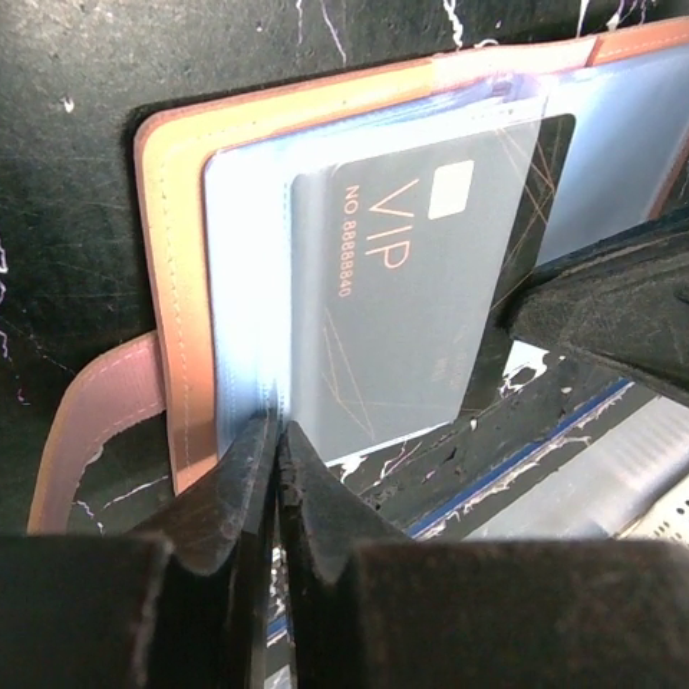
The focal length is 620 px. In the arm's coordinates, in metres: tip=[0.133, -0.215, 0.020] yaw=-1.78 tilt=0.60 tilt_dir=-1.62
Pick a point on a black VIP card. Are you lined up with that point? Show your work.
Black VIP card: at (414, 218)
Where the gripper would land if it went straight down: (259, 407)
Gap right in the image ≈ 0.031 m
Gap up in the image ≈ 0.050 m
Image right, in the arm's axes = (cos(yaw), sin(yaw)) = (cos(-1.78), sin(-1.78)) = (-0.208, -0.978)
Image up, in the arm's axes = (-sin(yaw), cos(yaw)) = (0.978, -0.208)
Move = gap right × image right + gap up × image up = 0.031 × (-0.208, -0.978) + 0.050 × (0.978, -0.208) = (0.042, -0.041) m
Goal = tip + move = (0.133, -0.215) + (0.042, -0.041) = (0.175, -0.256) m
Distance to move = √(0.042² + (-0.041)²) = 0.059 m
Lined up (within 0.02 m)? 0.059 ≥ 0.02, so no
